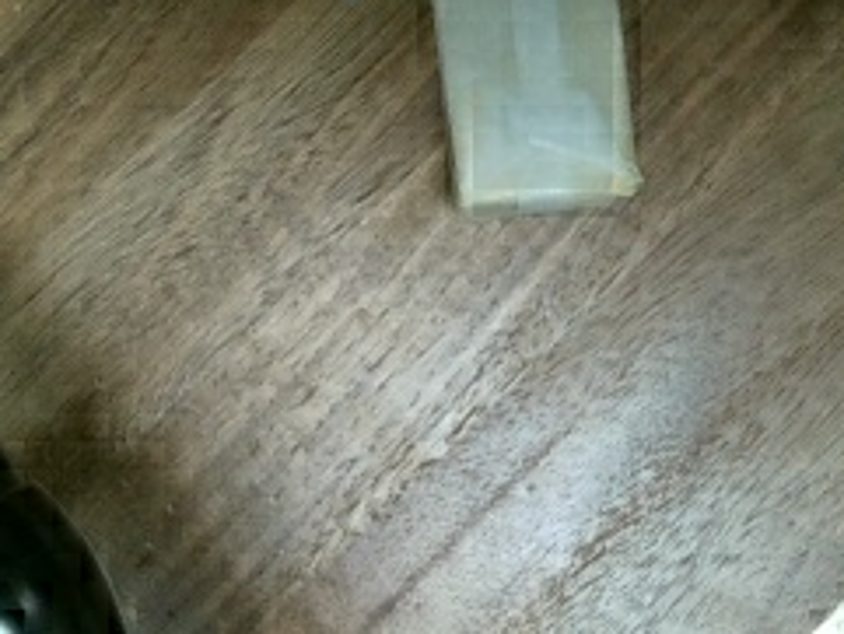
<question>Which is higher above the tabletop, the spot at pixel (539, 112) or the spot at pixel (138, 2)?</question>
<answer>spot at pixel (539, 112)</answer>
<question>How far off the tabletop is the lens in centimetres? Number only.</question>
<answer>21.7</answer>
